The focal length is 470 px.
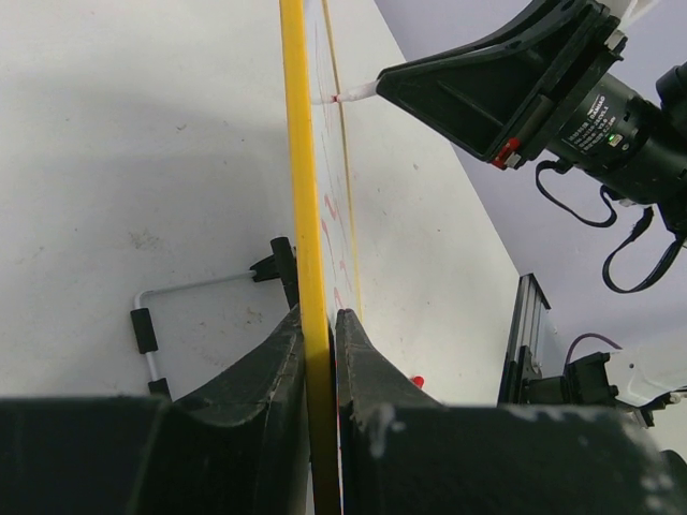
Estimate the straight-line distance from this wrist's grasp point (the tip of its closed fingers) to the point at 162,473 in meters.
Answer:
0.114

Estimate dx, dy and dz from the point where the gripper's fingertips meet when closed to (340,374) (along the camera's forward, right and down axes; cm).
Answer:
(-5.9, 0.5, 0.4)

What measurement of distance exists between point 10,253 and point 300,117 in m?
0.201

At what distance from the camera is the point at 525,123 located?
0.903 feet

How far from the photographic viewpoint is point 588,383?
635mm

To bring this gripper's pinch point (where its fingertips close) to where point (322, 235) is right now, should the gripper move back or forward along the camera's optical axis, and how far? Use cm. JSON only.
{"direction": "back", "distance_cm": 2.7}

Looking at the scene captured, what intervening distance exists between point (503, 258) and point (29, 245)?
30.03 inches

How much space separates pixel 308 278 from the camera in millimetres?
115

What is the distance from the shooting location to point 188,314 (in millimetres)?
306

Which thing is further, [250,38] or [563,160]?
[250,38]

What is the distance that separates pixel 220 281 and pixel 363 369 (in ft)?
0.857

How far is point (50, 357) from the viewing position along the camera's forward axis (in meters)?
0.236

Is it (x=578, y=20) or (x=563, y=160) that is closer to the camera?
(x=578, y=20)

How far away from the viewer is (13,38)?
0.272 m

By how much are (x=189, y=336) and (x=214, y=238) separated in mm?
78

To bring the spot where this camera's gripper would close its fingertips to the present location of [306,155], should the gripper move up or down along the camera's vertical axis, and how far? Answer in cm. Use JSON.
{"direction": "up", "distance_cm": 4.5}

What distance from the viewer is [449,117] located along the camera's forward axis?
0.285 m

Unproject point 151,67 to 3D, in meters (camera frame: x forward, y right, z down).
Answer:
(0.347, -0.144, -0.143)

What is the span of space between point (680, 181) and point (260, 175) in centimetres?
30.9

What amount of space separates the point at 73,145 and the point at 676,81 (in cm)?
36.0

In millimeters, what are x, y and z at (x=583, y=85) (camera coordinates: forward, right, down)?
(256, 133, -95)

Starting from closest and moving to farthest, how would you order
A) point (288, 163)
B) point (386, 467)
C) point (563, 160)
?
point (386, 467)
point (563, 160)
point (288, 163)

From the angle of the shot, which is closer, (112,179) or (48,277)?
(48,277)

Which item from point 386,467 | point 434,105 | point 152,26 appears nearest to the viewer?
point 386,467

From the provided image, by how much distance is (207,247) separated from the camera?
1.104 ft

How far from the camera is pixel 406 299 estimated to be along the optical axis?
533 mm

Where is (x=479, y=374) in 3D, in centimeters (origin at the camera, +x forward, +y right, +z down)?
(62.1, 18.2, 15.8)
